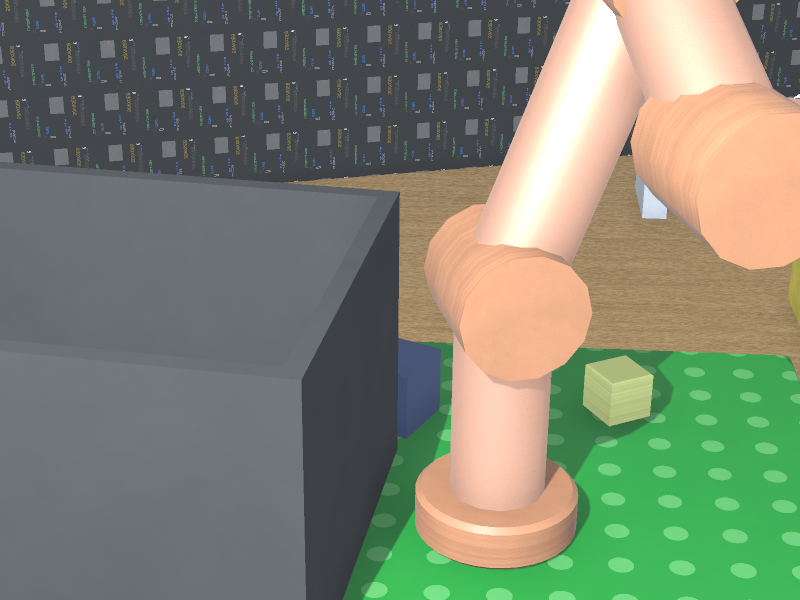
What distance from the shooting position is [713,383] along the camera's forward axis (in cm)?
128.4

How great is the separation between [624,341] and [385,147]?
1253mm

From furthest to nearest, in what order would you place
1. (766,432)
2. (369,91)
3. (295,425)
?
(369,91) > (766,432) > (295,425)

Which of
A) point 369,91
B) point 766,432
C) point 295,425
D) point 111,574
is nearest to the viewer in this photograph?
point 295,425

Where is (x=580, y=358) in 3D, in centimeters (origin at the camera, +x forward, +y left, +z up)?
(132.4, -16.2, -5.3)

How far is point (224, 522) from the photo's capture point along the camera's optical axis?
0.87m

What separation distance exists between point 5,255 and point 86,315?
7.8cm

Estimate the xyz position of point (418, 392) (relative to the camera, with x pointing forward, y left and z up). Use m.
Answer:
(1.193, -0.015, -0.075)

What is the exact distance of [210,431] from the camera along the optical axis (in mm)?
842

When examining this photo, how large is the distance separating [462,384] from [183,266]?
25.4 cm

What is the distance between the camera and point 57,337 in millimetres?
1176

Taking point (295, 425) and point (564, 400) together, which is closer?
point (295, 425)

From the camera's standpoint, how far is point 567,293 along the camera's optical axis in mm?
956

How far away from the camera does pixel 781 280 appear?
3.77 meters

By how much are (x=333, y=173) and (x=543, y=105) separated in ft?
11.45

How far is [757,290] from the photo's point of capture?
12.168 feet

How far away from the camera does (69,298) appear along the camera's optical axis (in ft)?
3.80

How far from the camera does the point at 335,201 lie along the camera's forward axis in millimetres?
1082

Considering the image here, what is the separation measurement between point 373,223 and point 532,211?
5.17 inches

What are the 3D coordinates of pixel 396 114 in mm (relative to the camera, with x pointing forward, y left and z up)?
(4376, 10, 551)

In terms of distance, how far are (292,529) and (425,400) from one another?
362 mm

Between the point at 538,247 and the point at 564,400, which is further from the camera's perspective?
the point at 564,400

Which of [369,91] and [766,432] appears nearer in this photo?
[766,432]
